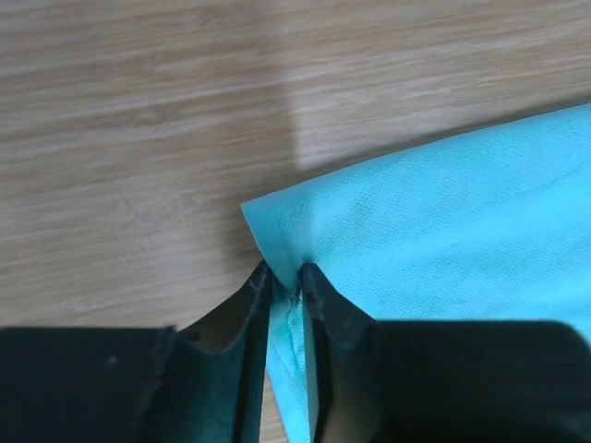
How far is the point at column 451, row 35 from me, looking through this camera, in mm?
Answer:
128
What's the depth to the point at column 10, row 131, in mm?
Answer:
122
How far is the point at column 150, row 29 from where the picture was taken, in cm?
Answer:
11.7
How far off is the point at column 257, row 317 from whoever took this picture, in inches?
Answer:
3.4
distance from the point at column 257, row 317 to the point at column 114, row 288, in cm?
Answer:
8.9
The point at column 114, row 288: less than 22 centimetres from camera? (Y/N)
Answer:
Y.
